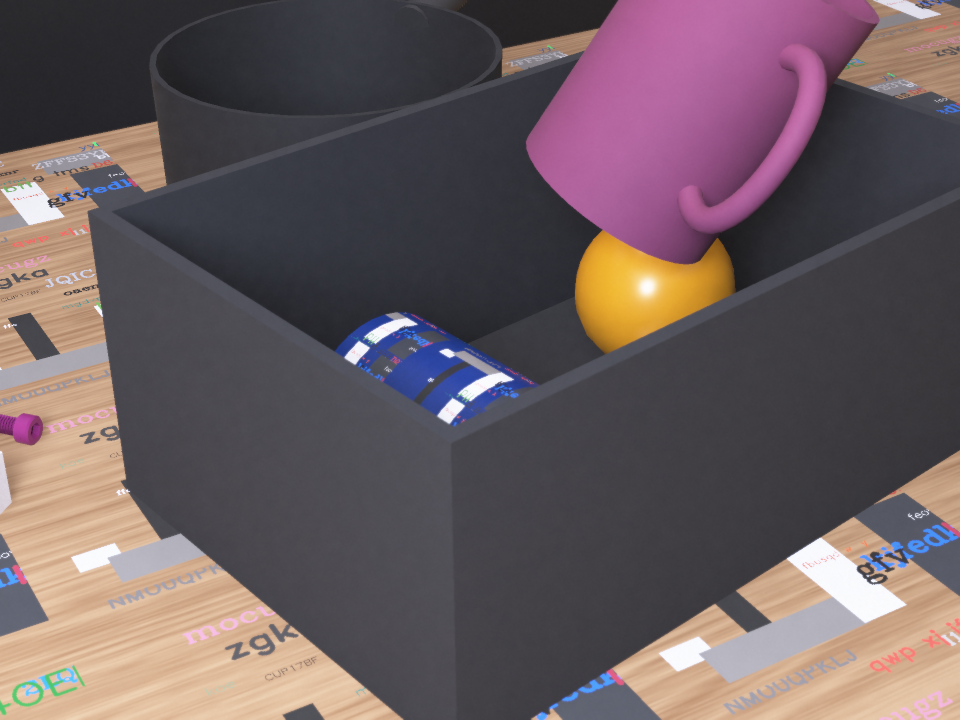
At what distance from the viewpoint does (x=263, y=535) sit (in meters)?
0.559

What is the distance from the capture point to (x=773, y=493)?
57.3 centimetres

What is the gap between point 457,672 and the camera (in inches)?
19.29

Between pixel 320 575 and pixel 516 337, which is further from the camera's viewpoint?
pixel 516 337

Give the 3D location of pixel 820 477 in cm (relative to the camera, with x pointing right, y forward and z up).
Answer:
(12.3, 59.1, -4.3)

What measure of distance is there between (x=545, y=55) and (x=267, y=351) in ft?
1.934

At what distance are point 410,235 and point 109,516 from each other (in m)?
0.168

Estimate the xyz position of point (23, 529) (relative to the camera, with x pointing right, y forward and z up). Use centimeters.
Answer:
(-17.3, 61.7, -6.4)

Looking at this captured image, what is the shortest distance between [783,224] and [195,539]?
299mm

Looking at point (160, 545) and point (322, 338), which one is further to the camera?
point (322, 338)

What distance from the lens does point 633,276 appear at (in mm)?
666

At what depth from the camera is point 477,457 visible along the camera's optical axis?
18.01 inches

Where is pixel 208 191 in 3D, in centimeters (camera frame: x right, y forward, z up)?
(-10.0, 60.3, 6.2)

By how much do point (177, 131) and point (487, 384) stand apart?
25.9 centimetres

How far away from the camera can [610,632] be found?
1.764 ft

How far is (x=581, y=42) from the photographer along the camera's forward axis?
42.41 inches

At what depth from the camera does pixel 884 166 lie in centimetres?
67.4

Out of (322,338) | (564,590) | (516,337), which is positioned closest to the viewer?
(564,590)

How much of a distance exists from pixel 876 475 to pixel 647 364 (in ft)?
0.541

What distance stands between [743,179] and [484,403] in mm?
140

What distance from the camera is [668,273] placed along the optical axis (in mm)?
665

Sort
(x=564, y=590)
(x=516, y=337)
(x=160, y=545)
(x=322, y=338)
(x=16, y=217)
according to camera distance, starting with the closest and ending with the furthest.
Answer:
(x=564, y=590)
(x=160, y=545)
(x=322, y=338)
(x=516, y=337)
(x=16, y=217)
